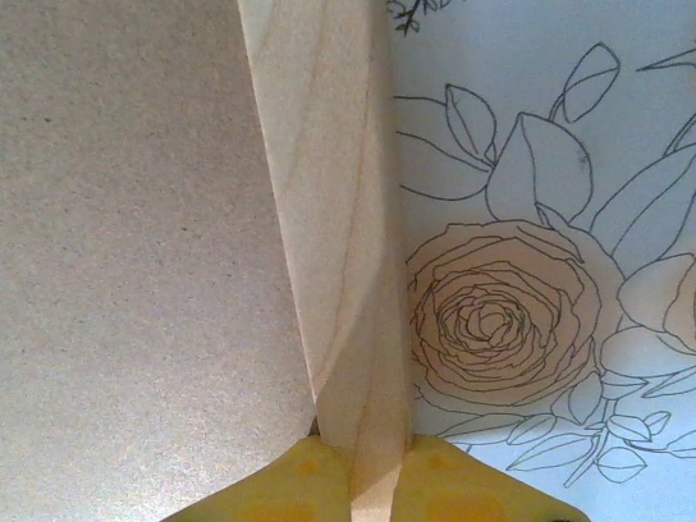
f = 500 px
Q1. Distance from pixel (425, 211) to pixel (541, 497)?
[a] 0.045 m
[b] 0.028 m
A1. [a]

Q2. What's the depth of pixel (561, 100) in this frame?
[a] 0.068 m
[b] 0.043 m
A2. [a]

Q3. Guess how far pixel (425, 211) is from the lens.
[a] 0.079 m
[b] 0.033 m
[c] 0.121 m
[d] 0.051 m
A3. [a]

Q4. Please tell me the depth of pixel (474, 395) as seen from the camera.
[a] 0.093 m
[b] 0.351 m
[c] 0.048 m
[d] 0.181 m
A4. [a]

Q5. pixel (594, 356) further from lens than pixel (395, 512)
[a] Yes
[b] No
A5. [a]

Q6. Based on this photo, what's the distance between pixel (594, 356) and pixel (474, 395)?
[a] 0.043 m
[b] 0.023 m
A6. [b]

